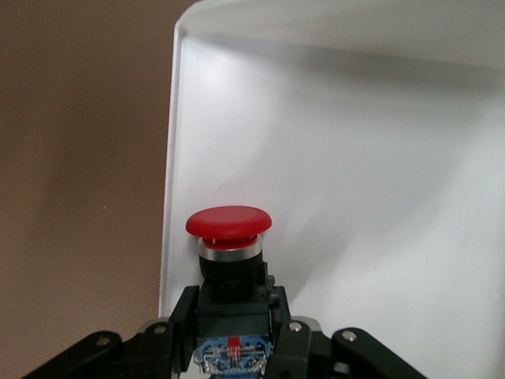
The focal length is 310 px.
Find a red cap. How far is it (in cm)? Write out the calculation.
Position in the image: (230, 227)
Edges: (186, 227), (269, 227)
Size in pixels = 269 - 186 = 83 px
True size ≈ 3.6 cm
Depth = focal length · true size / size in pixels = 310 · 3.6 / 83 = 13.4 cm
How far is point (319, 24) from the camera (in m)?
0.13
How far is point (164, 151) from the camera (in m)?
0.29
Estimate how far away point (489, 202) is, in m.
0.17
